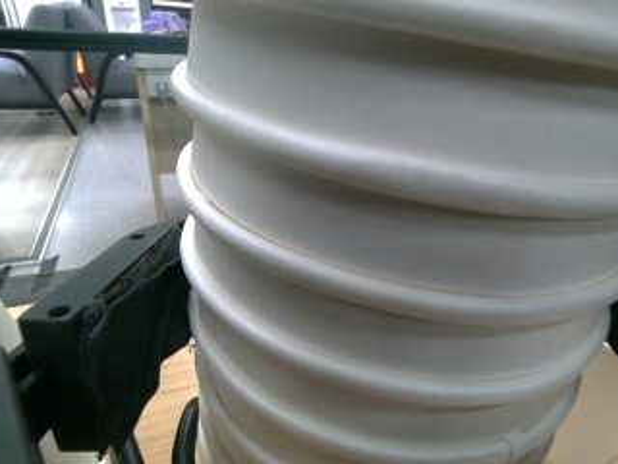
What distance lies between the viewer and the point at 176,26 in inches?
61.68

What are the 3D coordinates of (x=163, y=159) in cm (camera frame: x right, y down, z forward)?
(-49.6, -24.9, 149.2)

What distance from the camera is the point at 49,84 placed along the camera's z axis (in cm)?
288.0

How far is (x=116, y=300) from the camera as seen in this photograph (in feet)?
0.233

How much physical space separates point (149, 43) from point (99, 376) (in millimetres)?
1058

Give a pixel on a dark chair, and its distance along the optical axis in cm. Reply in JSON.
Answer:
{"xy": [49, 74], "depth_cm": 287.9}

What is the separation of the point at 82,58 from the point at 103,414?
386.8 centimetres

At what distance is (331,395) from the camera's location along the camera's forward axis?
55 millimetres

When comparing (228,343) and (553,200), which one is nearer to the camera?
(553,200)

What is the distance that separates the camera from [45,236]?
175.3cm

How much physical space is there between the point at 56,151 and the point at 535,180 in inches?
119.40

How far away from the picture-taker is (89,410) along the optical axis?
0.220 ft

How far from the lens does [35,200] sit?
6.720 feet

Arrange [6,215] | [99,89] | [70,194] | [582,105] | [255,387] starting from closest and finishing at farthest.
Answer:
[582,105]
[255,387]
[6,215]
[70,194]
[99,89]

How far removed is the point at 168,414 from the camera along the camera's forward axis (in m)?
0.283

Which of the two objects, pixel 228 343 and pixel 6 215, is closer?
pixel 228 343

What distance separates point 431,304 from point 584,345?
0.098 ft

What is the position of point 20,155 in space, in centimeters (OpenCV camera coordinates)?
(-163.6, -43.5, 253.8)
